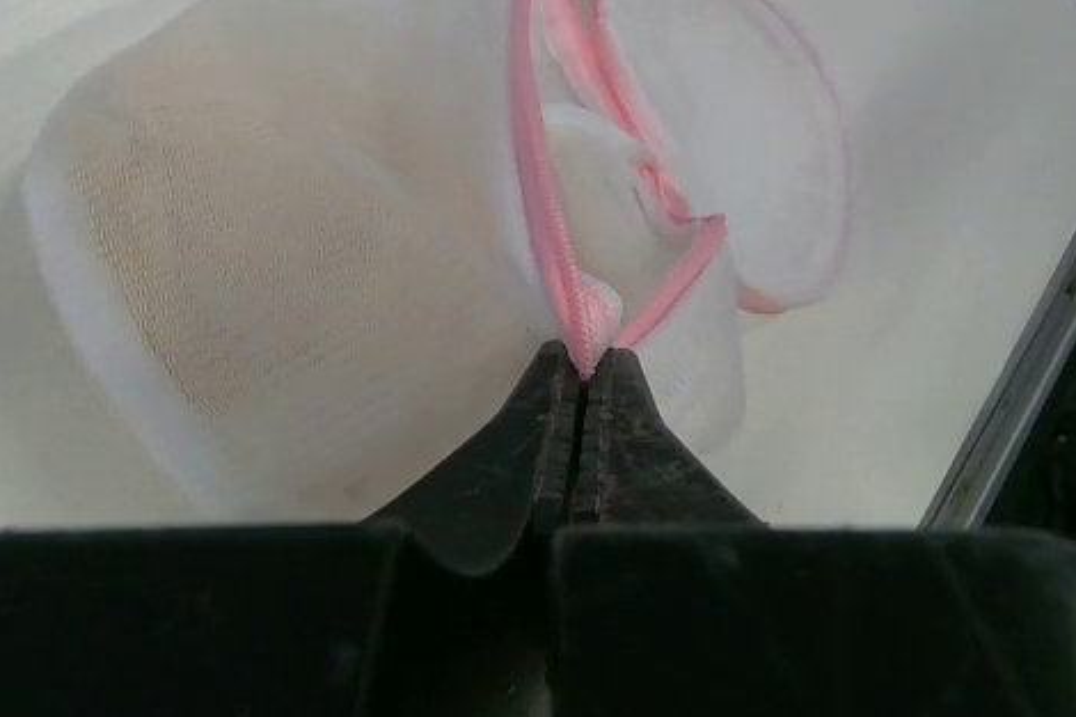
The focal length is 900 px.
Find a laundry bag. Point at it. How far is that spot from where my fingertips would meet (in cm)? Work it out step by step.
Where the fingertips would meet: at (589, 360), depth ~ 14.9 cm
Laundry bag: at (321, 209), depth ~ 26.0 cm
Forward = object depth - fingertip depth = 26.0 - 14.9 = 11.1 cm
Right of the fingertips ~ -8.2 cm
Down from the fingertips ~ -3.2 cm
Straight-line distance = sqrt(forward**2 + right**2 + down**2) = sqrt(11.1**2 + (-8.2)**2 + (-3.2)**2) = 14.2 cm
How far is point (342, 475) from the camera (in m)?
0.250
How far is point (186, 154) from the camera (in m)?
0.261
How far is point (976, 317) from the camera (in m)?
0.488
